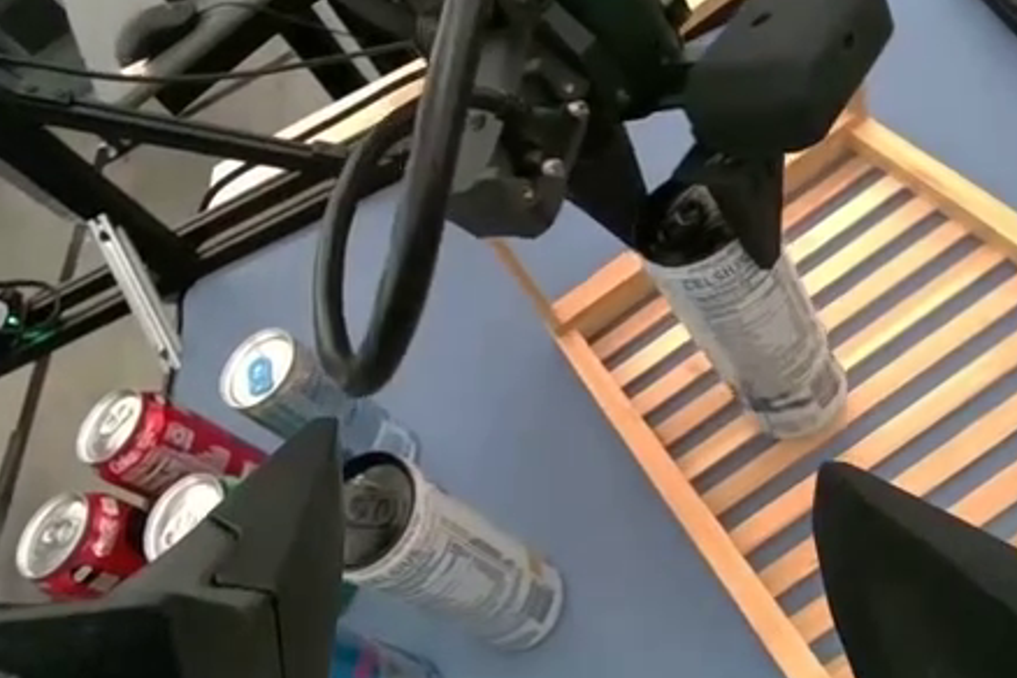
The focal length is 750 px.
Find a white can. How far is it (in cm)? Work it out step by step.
Pixel: (739, 303)
Opposite edges: (711, 360), (807, 299)
Apparent span = √((807 − 711)² + (360 − 299)²) = 114 px
Real span ≈ 5.1 cm
Depth = focal length × real span ÷ apparent span = 750 × 5.1 ÷ 114 = 33.6 cm
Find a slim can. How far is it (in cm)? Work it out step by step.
Pixel: (428, 553)
Opposite edges: (424, 607), (467, 506)
Apparent span = √((467 − 424)² + (607 − 506)²) = 110 px
Real span ≈ 4.9 cm
Depth = focal length × real span ÷ apparent span = 750 × 4.9 ÷ 110 = 33.4 cm
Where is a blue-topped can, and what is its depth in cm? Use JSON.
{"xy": [279, 388], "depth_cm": 42.2}
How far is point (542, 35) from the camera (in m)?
0.24
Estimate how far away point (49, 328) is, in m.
0.79
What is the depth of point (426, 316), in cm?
59.9
